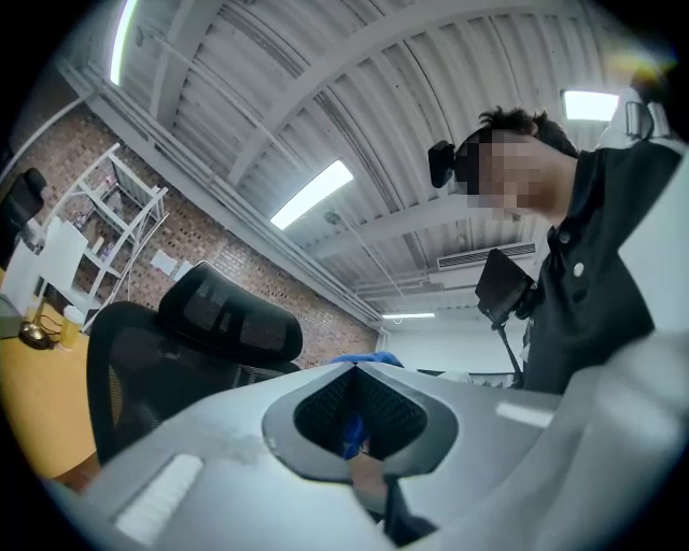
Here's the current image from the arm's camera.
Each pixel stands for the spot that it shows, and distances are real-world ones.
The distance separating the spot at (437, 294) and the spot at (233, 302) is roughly 3.4 metres.
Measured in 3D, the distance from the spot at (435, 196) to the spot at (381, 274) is 1.8 metres.
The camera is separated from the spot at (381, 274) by 3.1 metres.
